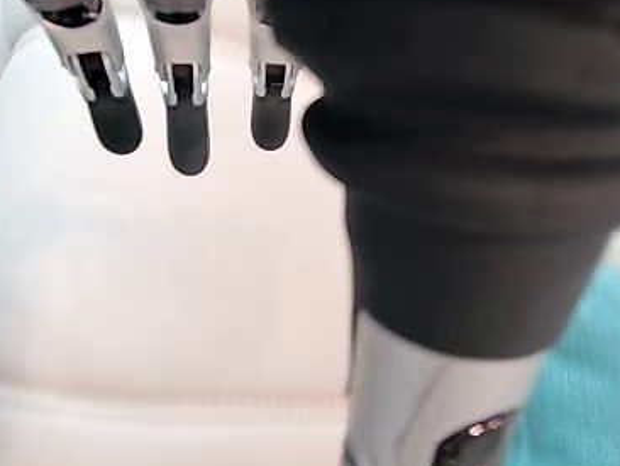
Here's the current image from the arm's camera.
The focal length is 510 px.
> Depth ordering question: the spot at pixel [442, 460] in front of the spot at pixel [65, 399] relative to the camera? True or false?
True.
> Depth ordering question: the spot at pixel [107, 224] in front of the spot at pixel [507, 80] relative to the camera? True or false?
False.
> How far away from the viewer does the spot at pixel [146, 356] sit? A rough figure will do.
22 cm.
> From where this photo was taken, how far away is the spot at pixel [248, 438]? A rough figure will do.
24 cm.
